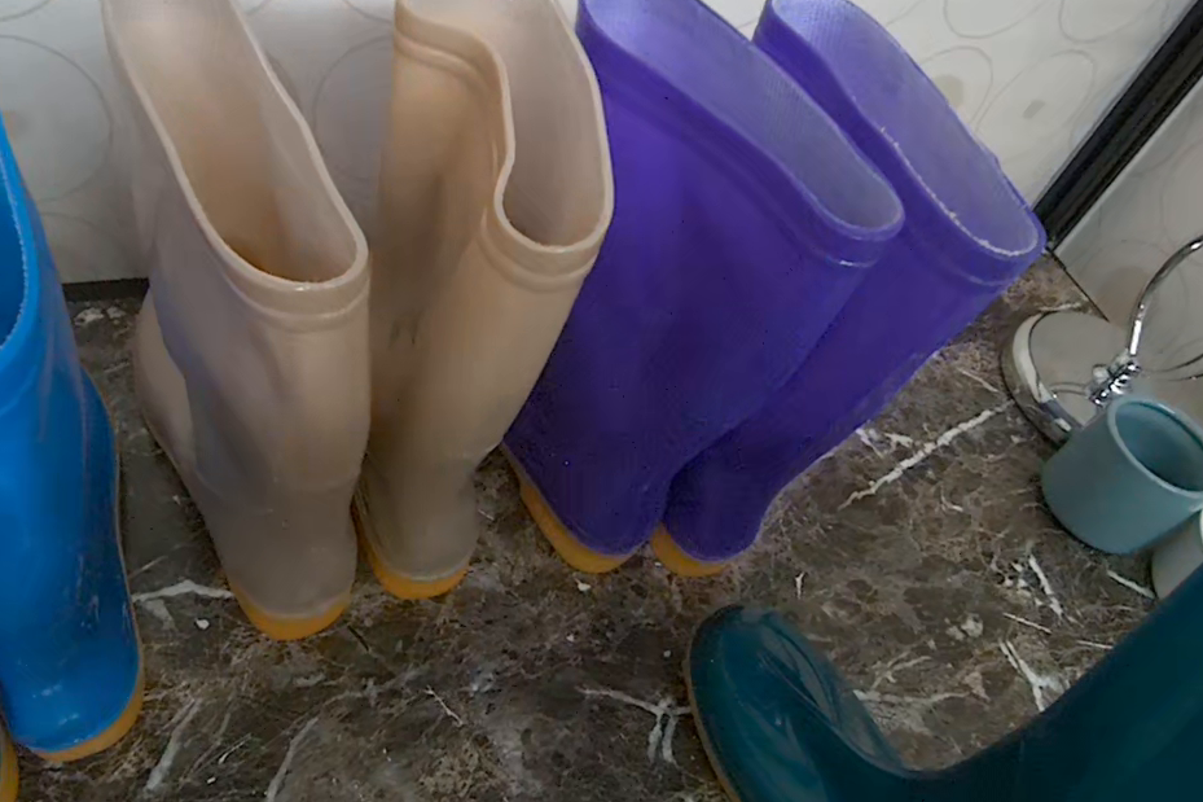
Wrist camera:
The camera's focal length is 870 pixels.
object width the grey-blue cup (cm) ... 10.3
